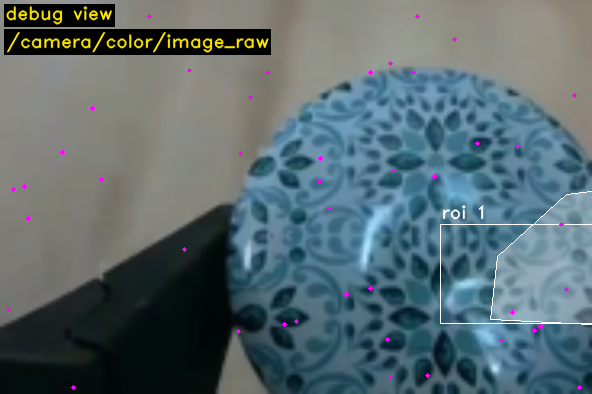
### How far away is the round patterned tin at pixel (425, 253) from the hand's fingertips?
28 mm

